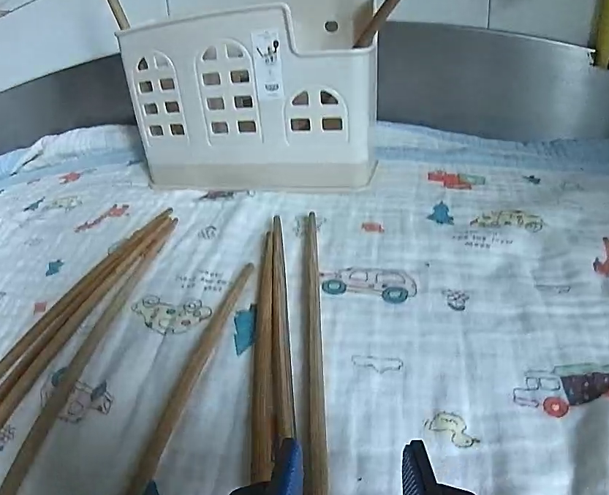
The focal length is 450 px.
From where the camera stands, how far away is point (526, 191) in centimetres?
32.1

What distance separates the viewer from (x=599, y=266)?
0.771 feet

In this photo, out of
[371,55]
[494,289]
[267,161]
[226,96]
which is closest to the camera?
[494,289]

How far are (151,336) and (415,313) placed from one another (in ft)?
0.440

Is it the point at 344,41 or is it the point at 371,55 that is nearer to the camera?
the point at 371,55

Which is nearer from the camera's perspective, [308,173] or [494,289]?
[494,289]

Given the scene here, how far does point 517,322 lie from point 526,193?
15.6 centimetres

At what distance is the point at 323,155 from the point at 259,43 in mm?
94

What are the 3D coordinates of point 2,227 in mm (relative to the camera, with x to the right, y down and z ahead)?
(-295, -36, 370)

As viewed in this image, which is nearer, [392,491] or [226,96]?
[392,491]

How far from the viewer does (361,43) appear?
0.277m

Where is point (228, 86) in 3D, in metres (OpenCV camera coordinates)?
(-0.055, -0.116, 0.305)

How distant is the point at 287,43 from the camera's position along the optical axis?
0.913ft

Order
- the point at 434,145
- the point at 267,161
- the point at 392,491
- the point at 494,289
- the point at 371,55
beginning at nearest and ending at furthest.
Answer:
the point at 392,491
the point at 494,289
the point at 371,55
the point at 267,161
the point at 434,145

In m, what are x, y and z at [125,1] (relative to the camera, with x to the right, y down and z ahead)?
(-0.207, -0.291, 0.434)

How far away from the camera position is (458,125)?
43.3 cm

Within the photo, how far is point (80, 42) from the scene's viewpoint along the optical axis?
1.530ft

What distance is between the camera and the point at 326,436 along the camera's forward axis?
16.2cm

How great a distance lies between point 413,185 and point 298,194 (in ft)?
0.283

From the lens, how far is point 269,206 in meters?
0.320

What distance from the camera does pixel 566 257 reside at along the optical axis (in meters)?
0.244

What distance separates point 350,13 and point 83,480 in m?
0.337

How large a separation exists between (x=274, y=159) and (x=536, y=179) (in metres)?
0.213
